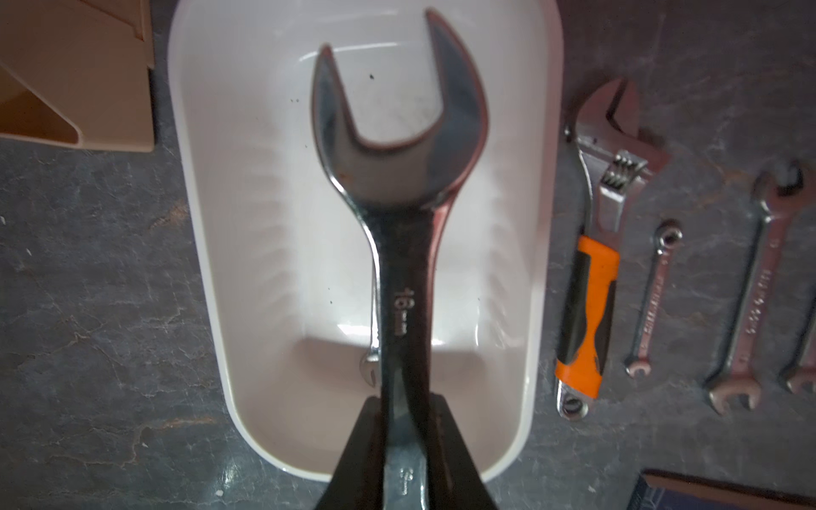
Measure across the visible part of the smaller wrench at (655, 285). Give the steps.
Actual size: about 10.3 cm
Edges: (634, 377), (672, 219)
Size in pixels = sqrt((672 - 634)^2 + (377 - 219)^2) = 163 px
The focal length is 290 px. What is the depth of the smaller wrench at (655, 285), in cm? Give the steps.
Distance = focal length * actual size / size in pixels = 290 * 10.3 / 163 = 18.3 cm
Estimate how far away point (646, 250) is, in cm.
18.1
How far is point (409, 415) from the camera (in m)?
0.074
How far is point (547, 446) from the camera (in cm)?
21.9
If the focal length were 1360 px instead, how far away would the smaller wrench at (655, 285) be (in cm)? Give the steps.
Distance = focal length * actual size / size in pixels = 1360 * 10.3 / 163 = 85.9 cm
